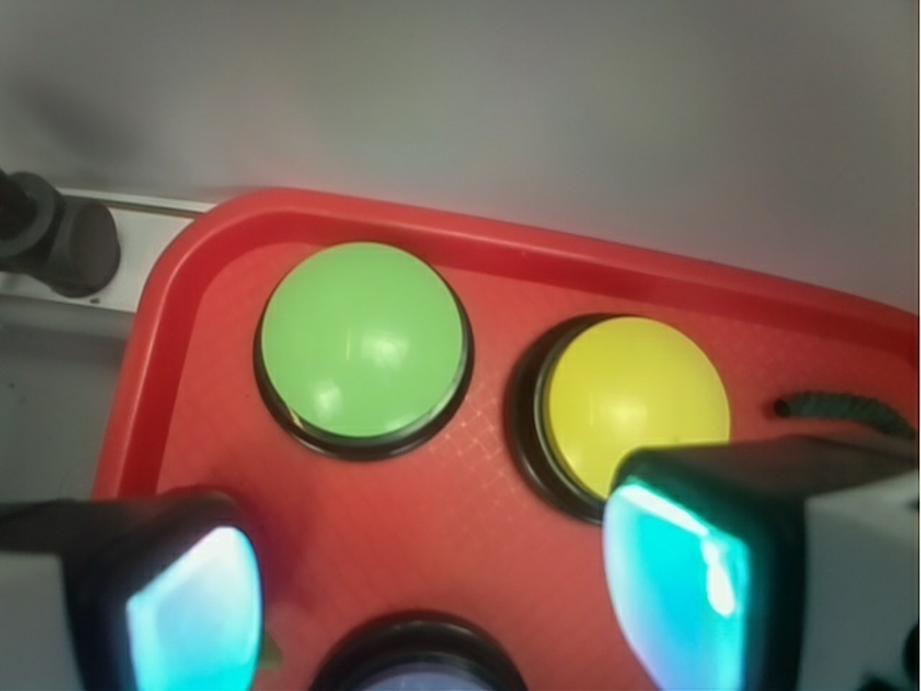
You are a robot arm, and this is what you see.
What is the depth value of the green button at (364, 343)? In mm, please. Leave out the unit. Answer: 162
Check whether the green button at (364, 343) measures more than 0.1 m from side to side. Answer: no
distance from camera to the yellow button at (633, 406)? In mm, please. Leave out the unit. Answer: 166
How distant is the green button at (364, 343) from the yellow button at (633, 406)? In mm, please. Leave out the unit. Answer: 97
